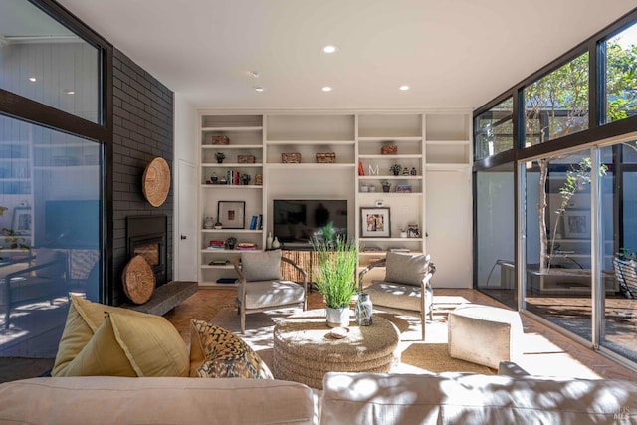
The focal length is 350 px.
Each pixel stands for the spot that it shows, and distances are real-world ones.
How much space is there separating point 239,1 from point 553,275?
4.18 m

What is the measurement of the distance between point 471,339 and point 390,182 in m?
3.42

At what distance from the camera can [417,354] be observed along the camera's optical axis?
308 cm

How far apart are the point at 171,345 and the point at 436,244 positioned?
522 cm

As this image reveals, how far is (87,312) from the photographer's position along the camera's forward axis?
1.34 m

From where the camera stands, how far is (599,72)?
126 inches

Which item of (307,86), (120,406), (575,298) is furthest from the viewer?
(307,86)

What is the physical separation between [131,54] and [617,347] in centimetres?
547

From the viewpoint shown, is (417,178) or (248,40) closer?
(248,40)

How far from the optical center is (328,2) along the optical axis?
2746 mm

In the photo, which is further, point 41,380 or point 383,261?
point 383,261

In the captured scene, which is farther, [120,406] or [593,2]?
[593,2]

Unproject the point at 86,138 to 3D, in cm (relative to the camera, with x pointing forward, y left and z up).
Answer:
(321, 213, 68)

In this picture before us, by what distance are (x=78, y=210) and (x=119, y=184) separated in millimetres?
629

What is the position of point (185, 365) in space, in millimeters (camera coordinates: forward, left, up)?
(1200, 456, -526)

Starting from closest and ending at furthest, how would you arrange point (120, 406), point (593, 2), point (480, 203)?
point (120, 406), point (593, 2), point (480, 203)

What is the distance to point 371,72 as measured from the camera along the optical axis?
4156 millimetres

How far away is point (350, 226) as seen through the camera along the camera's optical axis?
5.88 metres

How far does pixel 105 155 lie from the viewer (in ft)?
11.4

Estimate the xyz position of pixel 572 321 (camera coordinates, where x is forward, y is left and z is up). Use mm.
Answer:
(3598, -2615, -1126)

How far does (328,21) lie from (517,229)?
136 inches

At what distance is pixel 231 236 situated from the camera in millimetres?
6016

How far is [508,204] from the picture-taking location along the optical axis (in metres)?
4.83
